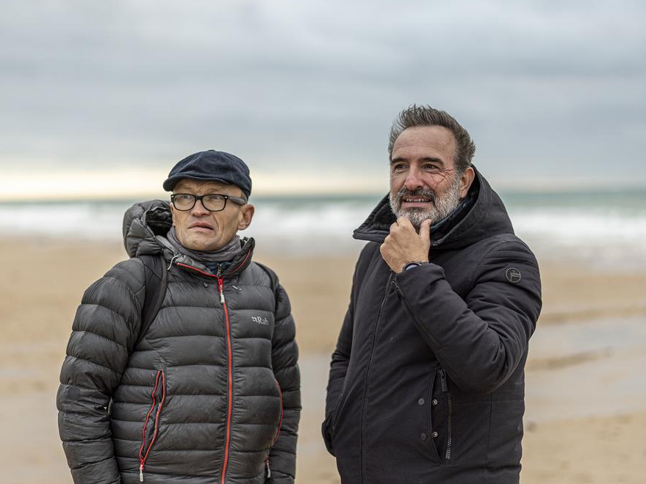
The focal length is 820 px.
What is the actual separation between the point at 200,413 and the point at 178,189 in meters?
0.75

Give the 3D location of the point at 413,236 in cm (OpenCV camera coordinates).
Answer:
(28, -2, 254)

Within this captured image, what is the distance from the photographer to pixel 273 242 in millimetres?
26124

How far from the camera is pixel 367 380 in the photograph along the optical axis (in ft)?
8.93

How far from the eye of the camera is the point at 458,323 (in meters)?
2.35

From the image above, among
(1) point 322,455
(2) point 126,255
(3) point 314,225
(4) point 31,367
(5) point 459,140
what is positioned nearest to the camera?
(5) point 459,140

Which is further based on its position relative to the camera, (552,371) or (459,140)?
(552,371)

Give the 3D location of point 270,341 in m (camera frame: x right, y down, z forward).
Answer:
(-0.19, 0.36, 2.90)

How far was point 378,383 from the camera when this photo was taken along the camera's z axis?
2676 mm

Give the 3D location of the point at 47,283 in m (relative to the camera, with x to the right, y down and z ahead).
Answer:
(-5.21, 0.79, 15.14)

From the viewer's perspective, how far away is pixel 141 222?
9.17 feet

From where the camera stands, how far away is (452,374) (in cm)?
241

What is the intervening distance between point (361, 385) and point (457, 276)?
487 millimetres

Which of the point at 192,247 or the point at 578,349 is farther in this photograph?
the point at 578,349

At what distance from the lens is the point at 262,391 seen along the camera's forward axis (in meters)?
2.78

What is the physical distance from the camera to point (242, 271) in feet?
9.44

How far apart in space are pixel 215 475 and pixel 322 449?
3741mm

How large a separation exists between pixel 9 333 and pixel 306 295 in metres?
5.00

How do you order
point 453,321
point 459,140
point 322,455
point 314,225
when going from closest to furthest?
point 453,321 < point 459,140 < point 322,455 < point 314,225

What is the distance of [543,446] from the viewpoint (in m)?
6.53

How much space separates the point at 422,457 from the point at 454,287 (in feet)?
1.79

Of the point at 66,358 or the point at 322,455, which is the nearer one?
the point at 66,358

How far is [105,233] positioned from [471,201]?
31.2m
